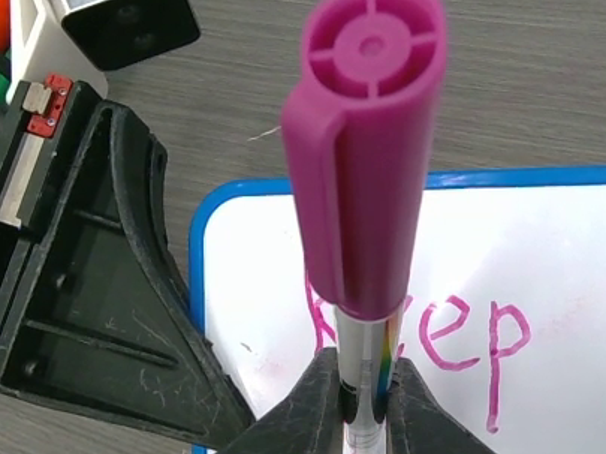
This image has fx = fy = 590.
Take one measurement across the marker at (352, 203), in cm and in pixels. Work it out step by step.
Physical span: about 1.3 cm
Edges: (293, 193), (417, 215)
Apparent span = sqrt((417 - 293)^2 + (215 - 193)^2) = 126 px
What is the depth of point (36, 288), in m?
0.180
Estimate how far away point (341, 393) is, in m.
0.121
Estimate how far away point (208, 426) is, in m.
0.197
